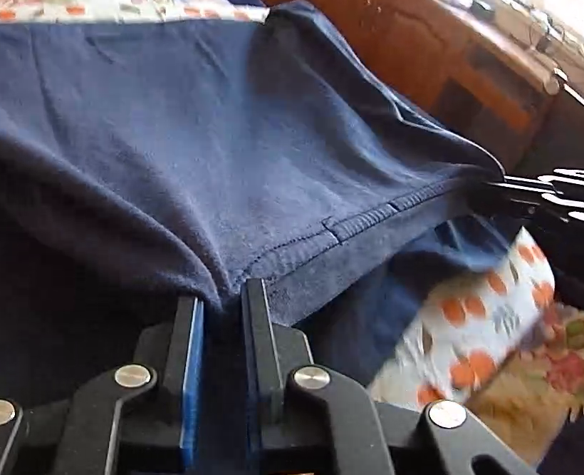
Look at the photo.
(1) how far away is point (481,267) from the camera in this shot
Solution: Looks like 30.6 centimeters.
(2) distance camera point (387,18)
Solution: Close to 138.8 centimeters.
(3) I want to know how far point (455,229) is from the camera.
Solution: Roughly 31.7 centimeters from the viewpoint.
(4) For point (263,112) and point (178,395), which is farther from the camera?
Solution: Point (263,112) is more distant.
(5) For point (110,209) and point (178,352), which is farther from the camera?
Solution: It's point (110,209).
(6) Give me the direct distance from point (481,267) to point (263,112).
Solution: 19.2 centimeters
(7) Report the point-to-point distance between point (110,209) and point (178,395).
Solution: About 10.0 centimeters.
